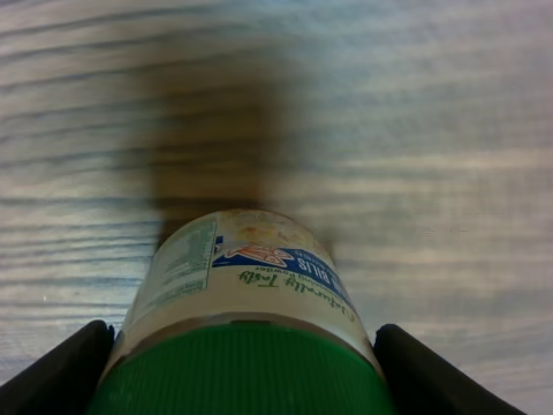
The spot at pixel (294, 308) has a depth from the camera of 76mm.
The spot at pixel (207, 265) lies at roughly 88mm from the camera.
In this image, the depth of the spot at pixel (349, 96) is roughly 116mm.
